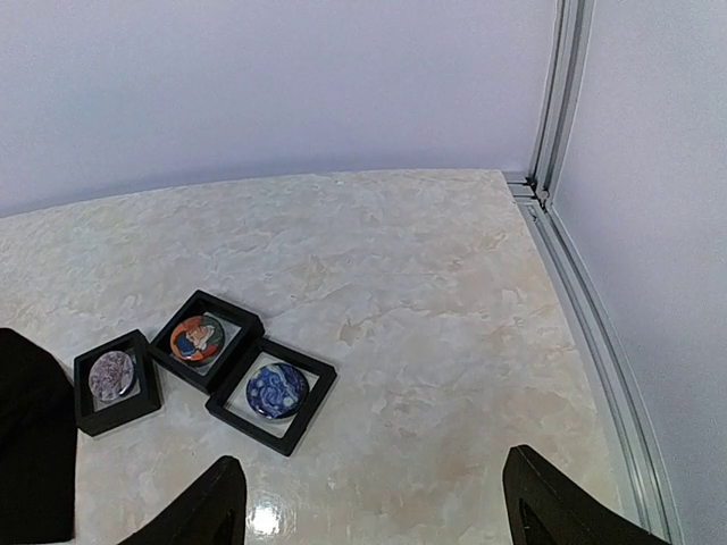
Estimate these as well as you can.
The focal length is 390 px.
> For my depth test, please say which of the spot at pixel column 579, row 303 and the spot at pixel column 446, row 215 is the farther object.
spot at pixel column 446, row 215
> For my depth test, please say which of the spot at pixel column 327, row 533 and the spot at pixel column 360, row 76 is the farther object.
spot at pixel column 360, row 76
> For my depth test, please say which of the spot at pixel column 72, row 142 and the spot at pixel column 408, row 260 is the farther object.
spot at pixel column 72, row 142
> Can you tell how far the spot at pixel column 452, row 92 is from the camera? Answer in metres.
0.398
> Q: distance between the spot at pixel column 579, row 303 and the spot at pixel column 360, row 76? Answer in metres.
0.321
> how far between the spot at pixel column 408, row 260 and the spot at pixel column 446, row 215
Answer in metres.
0.080
